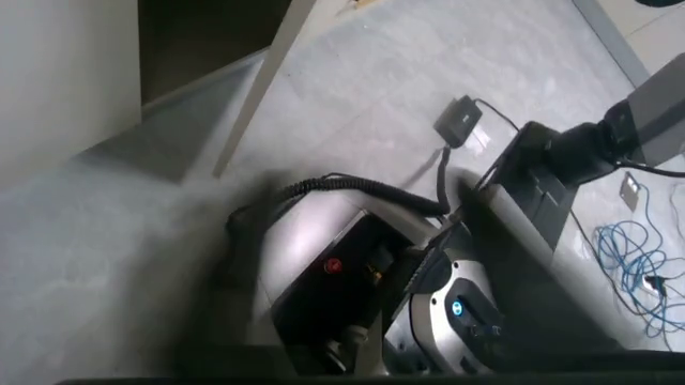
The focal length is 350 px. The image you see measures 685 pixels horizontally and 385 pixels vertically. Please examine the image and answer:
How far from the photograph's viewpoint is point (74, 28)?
324 millimetres

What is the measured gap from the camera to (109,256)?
619 millimetres

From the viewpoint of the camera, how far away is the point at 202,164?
737 mm

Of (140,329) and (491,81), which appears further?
(491,81)

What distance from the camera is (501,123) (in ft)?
4.056

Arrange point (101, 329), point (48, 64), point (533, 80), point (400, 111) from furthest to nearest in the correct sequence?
point (533, 80), point (400, 111), point (101, 329), point (48, 64)

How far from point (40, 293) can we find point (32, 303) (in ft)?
0.054

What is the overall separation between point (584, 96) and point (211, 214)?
5.953 ft

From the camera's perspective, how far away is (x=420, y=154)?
104.3 centimetres

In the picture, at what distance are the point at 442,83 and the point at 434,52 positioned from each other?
0.357 ft

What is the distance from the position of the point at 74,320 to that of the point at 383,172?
73.5 centimetres

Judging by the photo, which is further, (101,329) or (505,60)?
(505,60)

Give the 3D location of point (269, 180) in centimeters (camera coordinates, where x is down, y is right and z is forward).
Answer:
(-3.8, -16.5, 80.0)

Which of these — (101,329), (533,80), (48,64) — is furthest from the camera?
(533,80)

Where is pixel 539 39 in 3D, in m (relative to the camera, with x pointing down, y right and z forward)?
(-0.713, 0.898, 1.554)

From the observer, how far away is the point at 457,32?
1.241 meters

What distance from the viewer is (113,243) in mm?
627

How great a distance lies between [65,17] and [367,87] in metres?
0.761

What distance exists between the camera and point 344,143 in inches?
35.82

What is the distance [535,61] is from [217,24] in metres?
1.381

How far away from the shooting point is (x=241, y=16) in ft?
2.334

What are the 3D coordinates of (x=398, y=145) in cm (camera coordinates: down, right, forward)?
(-14.6, 16.5, 100.4)
